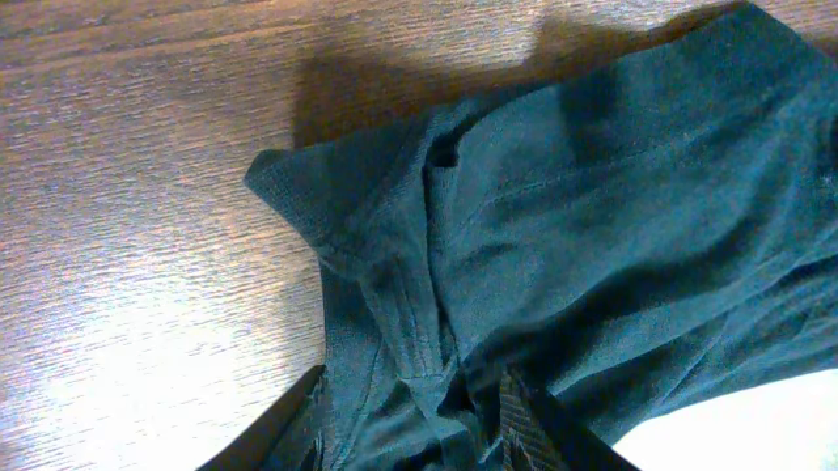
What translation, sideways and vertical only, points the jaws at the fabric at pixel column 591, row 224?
Right 5.8cm and up 1.3cm
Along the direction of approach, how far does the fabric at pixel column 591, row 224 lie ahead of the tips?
About 5.9cm
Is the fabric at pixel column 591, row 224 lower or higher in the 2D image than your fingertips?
Higher
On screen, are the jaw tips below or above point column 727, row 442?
Above
